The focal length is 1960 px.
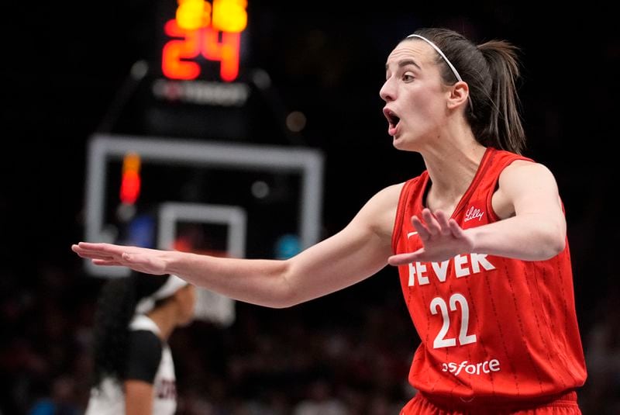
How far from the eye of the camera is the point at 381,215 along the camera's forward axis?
604 cm

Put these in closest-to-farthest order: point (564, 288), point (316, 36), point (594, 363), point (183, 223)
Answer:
point (564, 288) → point (183, 223) → point (594, 363) → point (316, 36)

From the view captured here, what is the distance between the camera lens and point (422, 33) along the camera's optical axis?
604cm

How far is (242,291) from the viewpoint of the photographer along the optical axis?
598 cm

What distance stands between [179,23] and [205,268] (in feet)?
35.2

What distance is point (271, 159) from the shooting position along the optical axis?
16312mm

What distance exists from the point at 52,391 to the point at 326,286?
13.2 metres

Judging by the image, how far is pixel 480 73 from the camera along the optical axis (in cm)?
595

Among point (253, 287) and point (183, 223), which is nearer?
point (253, 287)

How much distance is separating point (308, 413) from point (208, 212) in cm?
403

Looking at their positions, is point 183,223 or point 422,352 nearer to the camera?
point 422,352

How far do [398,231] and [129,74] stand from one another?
55.6ft

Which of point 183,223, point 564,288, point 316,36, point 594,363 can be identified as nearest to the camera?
point 564,288

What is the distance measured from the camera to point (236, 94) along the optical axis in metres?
16.2

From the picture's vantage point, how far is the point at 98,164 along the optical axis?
16062 mm

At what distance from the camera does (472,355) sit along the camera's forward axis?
5336mm

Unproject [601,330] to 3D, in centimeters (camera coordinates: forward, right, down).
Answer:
(1931, 286, 121)

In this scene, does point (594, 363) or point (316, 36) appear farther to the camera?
point (316, 36)

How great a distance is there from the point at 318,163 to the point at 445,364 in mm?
10971

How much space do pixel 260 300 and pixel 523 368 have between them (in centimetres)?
110

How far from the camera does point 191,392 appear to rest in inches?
797

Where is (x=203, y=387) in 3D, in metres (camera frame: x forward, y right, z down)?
(20.53, -1.11, 1.88)

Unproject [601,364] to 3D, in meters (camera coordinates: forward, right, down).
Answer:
(18.72, 2.78, 1.50)
